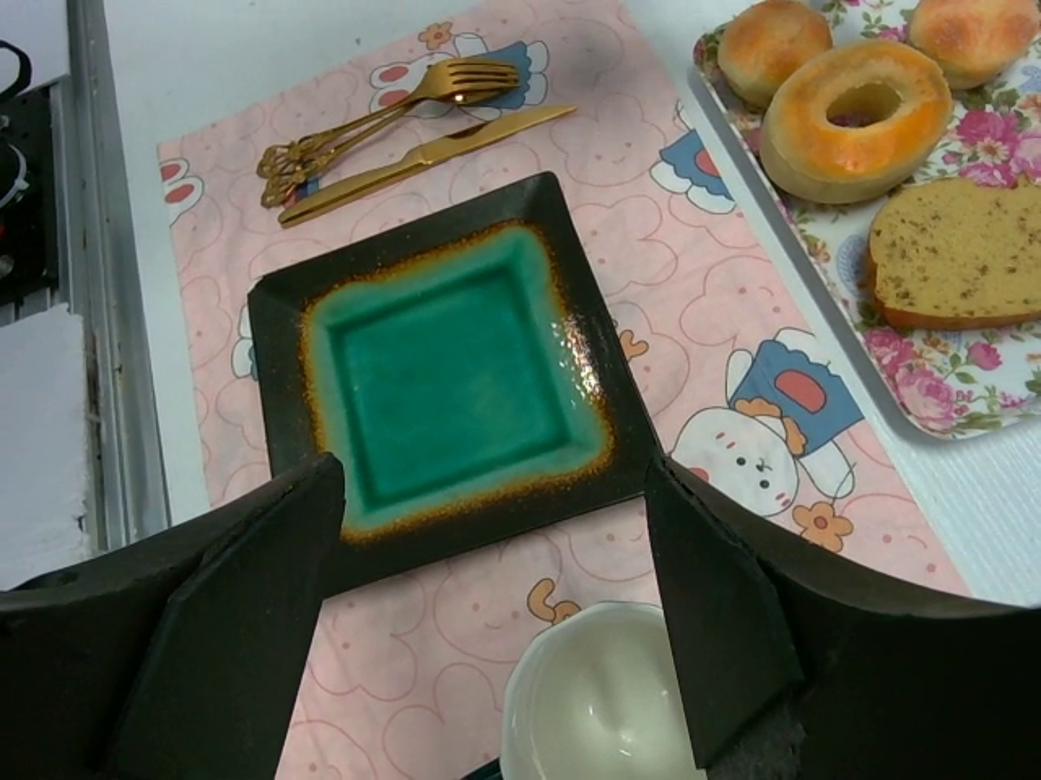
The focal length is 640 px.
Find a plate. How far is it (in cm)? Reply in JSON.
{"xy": [443, 353], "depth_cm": 37.6}
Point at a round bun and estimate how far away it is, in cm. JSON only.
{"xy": [858, 117], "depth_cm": 35.9}
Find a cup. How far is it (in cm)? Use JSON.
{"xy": [594, 707], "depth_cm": 23.2}
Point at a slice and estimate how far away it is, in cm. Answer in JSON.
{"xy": [955, 242], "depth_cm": 32.0}
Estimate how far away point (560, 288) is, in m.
0.36
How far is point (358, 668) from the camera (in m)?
0.33
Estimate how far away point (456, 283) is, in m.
0.39
